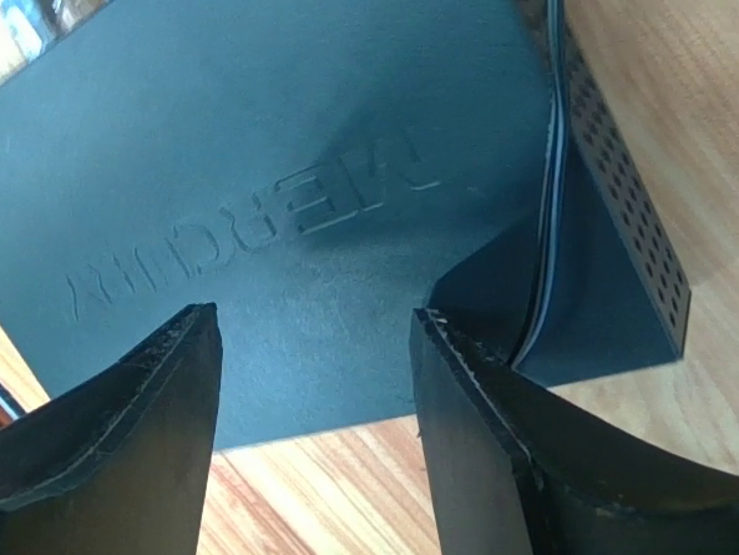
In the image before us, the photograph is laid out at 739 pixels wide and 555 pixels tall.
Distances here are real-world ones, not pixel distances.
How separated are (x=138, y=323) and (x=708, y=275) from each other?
0.122 metres

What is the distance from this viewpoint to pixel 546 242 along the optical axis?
0.435 feet

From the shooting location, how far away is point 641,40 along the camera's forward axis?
0.137 metres

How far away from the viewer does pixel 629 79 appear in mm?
141

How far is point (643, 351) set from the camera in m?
0.137

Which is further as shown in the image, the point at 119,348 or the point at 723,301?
the point at 119,348

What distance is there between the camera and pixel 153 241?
0.170 m

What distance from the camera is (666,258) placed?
0.479 feet

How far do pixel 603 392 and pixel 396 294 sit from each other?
0.180 feet

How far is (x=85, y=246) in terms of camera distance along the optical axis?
17.9 centimetres

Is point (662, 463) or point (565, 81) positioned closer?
point (662, 463)

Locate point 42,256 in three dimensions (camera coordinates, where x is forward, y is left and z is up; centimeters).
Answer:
(18.7, 7.8, 0.5)

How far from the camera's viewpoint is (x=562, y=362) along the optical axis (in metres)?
0.144

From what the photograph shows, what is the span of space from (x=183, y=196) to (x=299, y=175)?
2.8 centimetres

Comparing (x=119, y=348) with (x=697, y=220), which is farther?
(x=119, y=348)

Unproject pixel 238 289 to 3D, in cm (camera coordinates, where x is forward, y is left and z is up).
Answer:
(16.7, 2.8, -0.2)

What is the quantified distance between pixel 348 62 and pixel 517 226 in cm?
3.9
